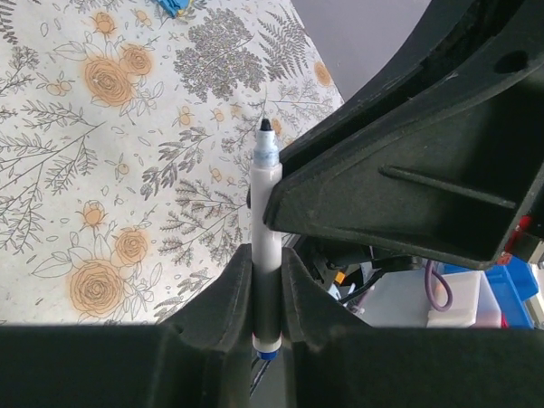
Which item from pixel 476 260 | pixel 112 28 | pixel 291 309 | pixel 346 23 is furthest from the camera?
pixel 346 23

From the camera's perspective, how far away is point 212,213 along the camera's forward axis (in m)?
0.379

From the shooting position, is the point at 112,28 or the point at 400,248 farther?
the point at 112,28

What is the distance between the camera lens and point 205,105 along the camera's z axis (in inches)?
15.99

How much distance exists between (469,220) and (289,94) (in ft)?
1.384

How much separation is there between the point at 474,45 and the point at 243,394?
0.133 meters

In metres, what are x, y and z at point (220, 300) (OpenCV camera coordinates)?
(-0.012, 0.023, 0.092)

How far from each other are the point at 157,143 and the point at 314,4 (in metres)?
0.428

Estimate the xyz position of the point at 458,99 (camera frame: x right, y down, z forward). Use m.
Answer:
(0.053, -0.029, 0.109)

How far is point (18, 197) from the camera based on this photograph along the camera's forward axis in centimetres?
26.0

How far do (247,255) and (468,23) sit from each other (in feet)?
0.357

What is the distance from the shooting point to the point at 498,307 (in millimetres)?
724

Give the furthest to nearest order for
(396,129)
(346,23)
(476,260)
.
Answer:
(346,23) → (476,260) → (396,129)

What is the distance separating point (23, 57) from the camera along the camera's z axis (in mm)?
283

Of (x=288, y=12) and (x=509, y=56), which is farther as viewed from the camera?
(x=288, y=12)

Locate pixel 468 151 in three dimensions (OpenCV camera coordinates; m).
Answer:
(0.063, -0.017, 0.124)

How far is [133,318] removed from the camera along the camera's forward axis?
0.978ft

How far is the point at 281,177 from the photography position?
112 millimetres

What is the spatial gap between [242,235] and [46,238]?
0.184 metres

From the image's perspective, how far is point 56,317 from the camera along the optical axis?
26.0cm

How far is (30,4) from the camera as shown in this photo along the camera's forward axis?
0.970 ft

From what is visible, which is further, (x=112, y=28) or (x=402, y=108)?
(x=112, y=28)

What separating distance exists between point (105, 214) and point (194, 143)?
0.390 ft
